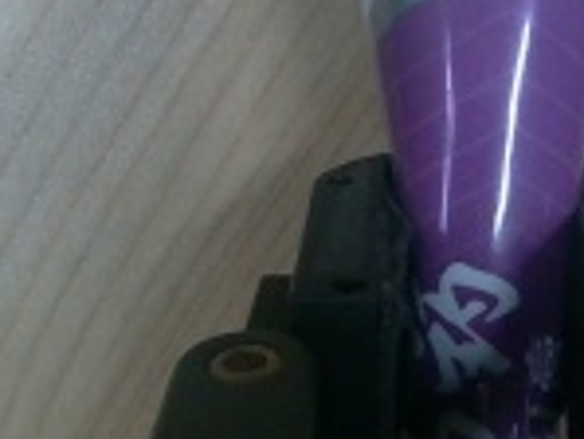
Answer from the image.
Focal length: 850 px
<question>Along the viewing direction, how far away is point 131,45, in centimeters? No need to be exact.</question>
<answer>roughly 11 cm</answer>
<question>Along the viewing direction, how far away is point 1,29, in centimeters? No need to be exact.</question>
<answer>roughly 12 cm</answer>
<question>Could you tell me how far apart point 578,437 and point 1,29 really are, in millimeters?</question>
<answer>roughly 87 mm</answer>
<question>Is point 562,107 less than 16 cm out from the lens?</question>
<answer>yes</answer>
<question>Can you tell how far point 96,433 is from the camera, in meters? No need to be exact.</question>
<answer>roughly 0.13 m</answer>
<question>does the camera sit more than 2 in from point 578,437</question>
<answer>yes</answer>
